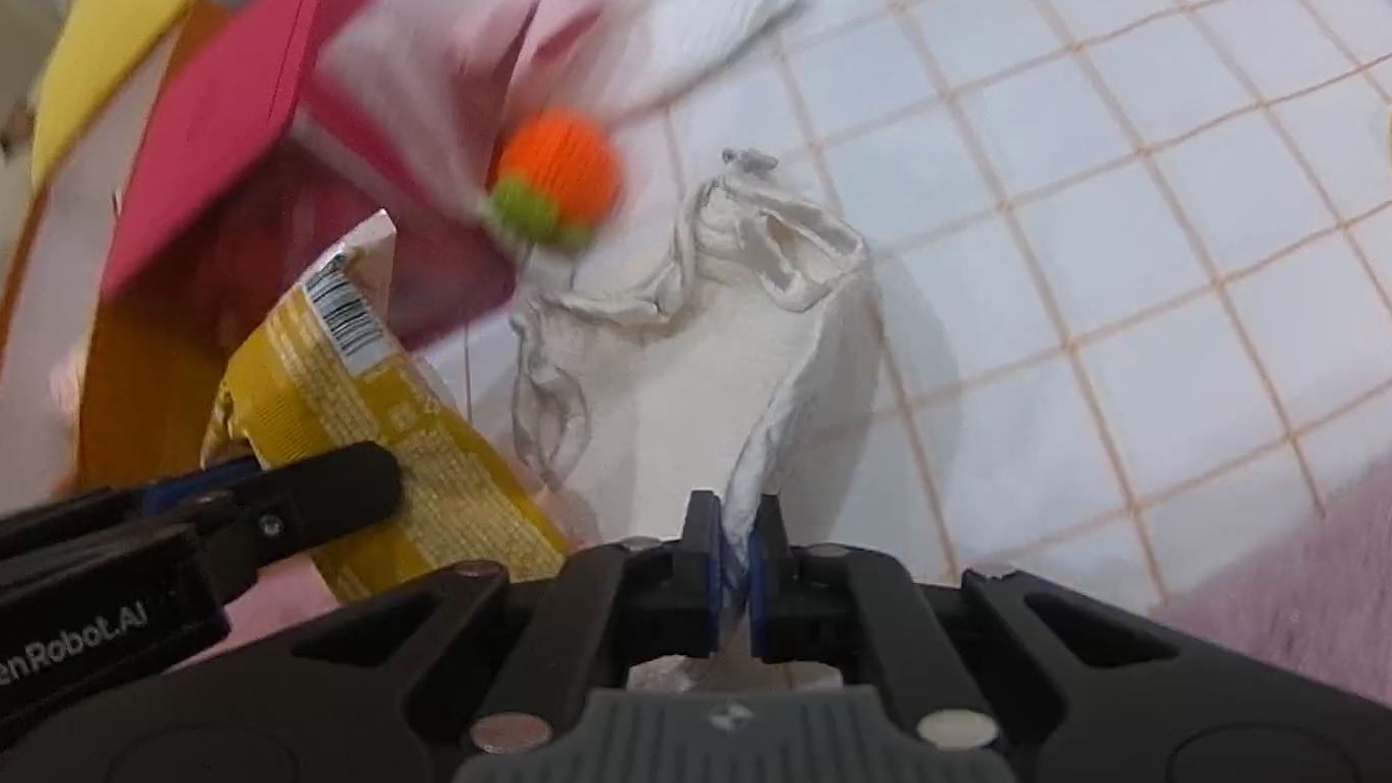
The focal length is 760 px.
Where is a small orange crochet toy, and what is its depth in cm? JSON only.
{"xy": [553, 191], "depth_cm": 24.6}
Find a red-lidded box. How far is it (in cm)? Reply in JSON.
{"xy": [254, 169], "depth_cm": 18.8}
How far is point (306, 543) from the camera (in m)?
0.135
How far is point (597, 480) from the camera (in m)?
0.204
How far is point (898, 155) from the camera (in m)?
0.235
